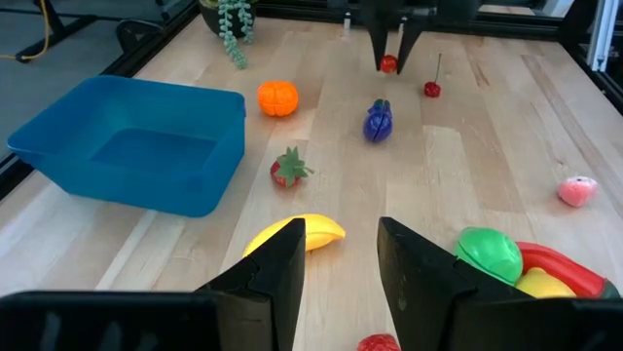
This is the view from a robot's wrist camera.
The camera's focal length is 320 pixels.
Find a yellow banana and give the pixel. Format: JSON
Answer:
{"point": [319, 229]}
